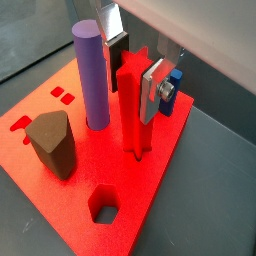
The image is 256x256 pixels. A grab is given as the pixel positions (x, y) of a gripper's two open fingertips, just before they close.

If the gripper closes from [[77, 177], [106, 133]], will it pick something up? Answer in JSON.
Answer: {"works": false, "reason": "slips"}

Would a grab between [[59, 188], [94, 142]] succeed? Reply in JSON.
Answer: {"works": false, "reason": "slips"}

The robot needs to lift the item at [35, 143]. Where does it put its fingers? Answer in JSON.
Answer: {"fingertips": [[42, 178], [75, 128]]}

